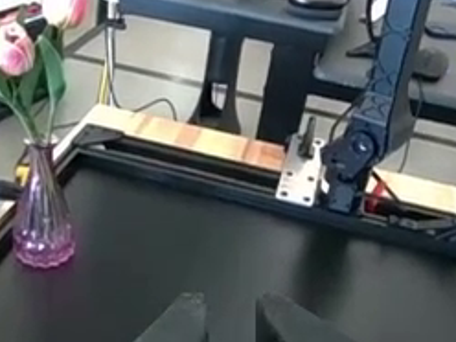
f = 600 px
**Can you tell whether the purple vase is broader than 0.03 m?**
yes

